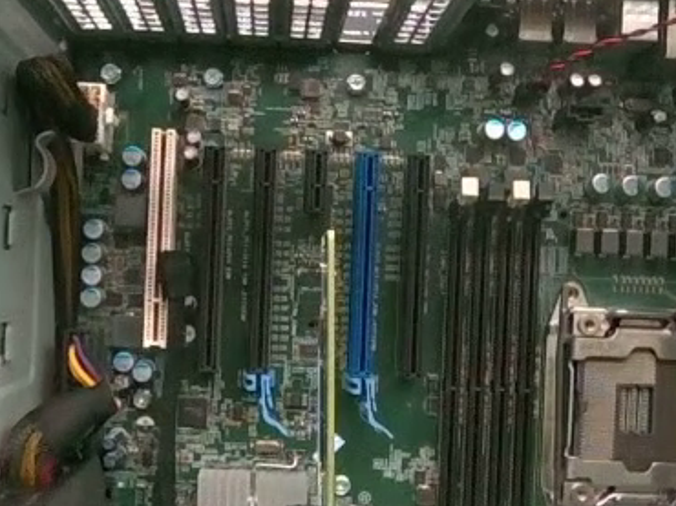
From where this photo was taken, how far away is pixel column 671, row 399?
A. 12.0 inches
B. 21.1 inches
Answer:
A
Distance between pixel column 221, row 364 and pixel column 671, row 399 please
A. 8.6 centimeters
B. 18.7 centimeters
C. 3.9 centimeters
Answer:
B
